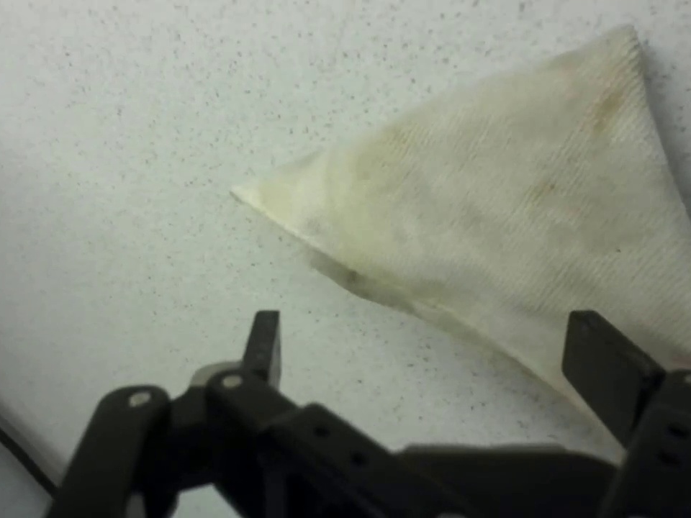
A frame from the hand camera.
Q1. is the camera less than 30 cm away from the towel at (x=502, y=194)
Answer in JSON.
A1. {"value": true}

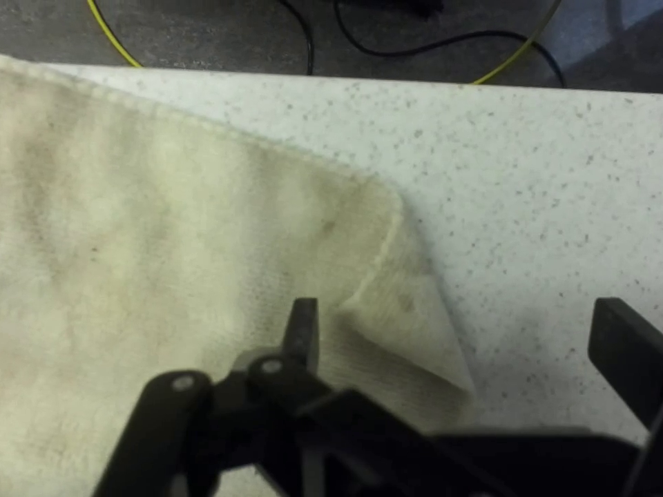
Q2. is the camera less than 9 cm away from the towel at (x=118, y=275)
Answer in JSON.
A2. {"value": false}

